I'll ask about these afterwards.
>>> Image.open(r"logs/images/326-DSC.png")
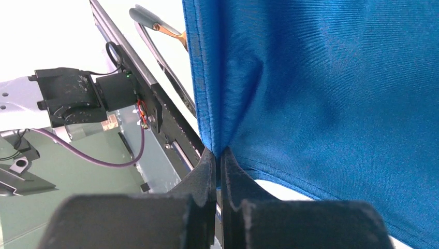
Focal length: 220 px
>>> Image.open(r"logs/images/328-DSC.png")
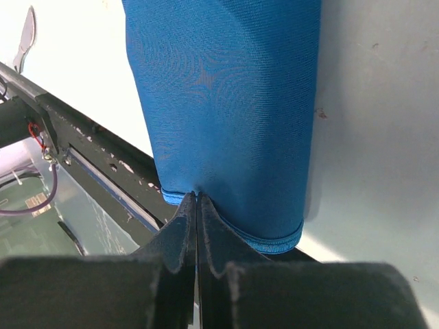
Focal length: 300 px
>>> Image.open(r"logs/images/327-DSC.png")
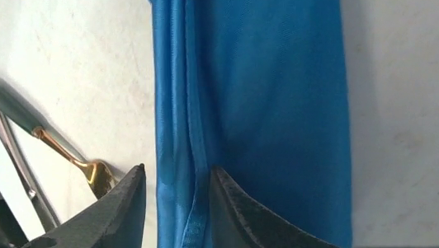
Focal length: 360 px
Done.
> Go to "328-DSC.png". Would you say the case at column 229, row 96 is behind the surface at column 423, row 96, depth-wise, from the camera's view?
Yes.
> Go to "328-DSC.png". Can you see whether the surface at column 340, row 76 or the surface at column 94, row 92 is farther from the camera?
The surface at column 94, row 92.
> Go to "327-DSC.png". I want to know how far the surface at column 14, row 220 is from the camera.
282mm.
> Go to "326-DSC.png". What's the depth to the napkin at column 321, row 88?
120mm.
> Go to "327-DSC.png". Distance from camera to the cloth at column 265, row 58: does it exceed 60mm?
Yes.
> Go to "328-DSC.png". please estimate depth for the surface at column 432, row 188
88mm.
